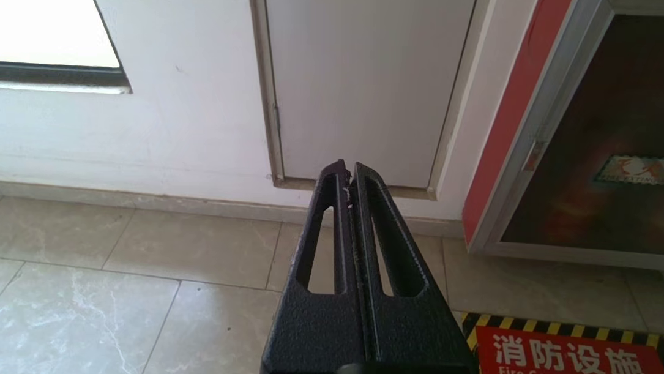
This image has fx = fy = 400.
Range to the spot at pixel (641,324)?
The camera is 125.8 cm from the spot at pixel (641,324).
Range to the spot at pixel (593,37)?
The camera is 76.4 cm from the spot at pixel (593,37).
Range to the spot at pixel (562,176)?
The camera is 101.6 cm from the spot at pixel (562,176).
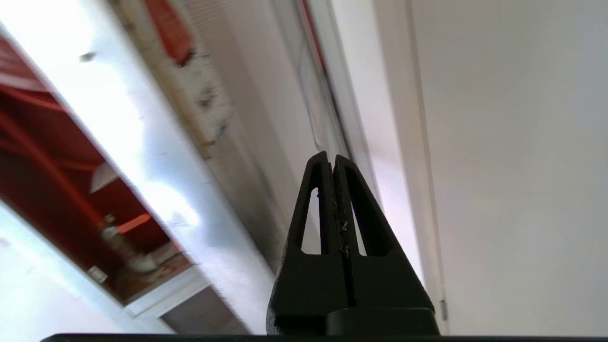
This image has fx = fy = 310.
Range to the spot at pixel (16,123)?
The camera is 55.3 cm from the spot at pixel (16,123).
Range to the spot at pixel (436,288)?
The camera is 83.0 cm from the spot at pixel (436,288).
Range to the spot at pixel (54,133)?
The camera is 62.2 cm from the spot at pixel (54,133).
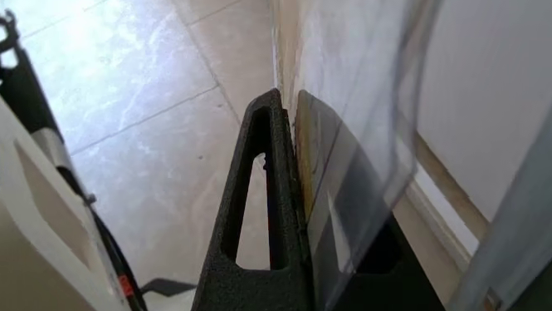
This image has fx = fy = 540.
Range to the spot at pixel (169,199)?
The camera is 152.3 cm from the spot at pixel (169,199).
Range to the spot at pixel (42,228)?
The camera is 29.7 cm from the spot at pixel (42,228).
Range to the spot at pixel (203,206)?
The camera is 148.7 cm from the spot at pixel (203,206).
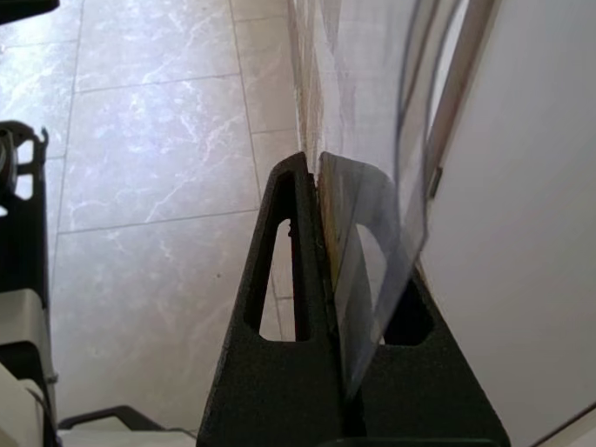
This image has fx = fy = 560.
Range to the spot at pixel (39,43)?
The camera is 213.5 cm from the spot at pixel (39,43).
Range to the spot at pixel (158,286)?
The camera is 153.9 cm from the spot at pixel (158,286).
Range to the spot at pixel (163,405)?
The camera is 136.2 cm from the spot at pixel (163,405).
